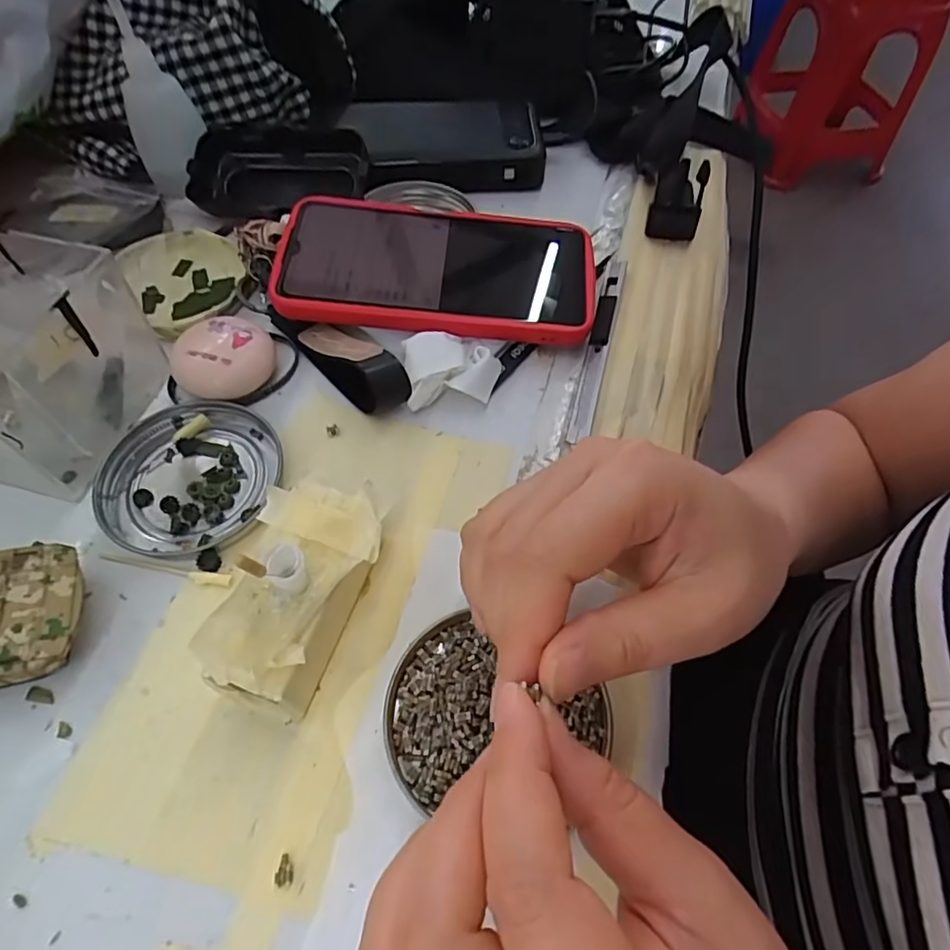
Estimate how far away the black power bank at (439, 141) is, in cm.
39.1
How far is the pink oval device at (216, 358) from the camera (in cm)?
29.0
